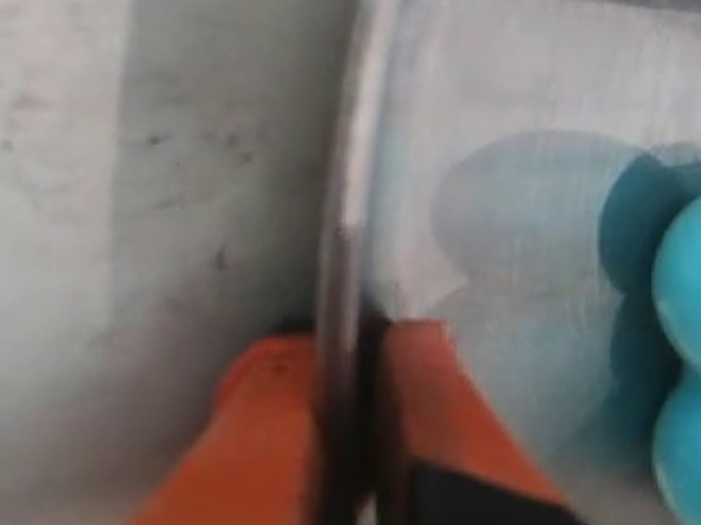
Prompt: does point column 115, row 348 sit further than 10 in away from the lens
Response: no

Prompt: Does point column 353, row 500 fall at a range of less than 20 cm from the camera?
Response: yes

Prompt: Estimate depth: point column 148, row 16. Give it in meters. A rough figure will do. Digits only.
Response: 0.10

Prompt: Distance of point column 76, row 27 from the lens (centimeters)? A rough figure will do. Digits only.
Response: 9

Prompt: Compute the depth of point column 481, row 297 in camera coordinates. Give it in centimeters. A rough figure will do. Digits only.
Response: 13

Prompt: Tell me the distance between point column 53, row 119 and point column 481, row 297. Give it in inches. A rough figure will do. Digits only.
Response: 2

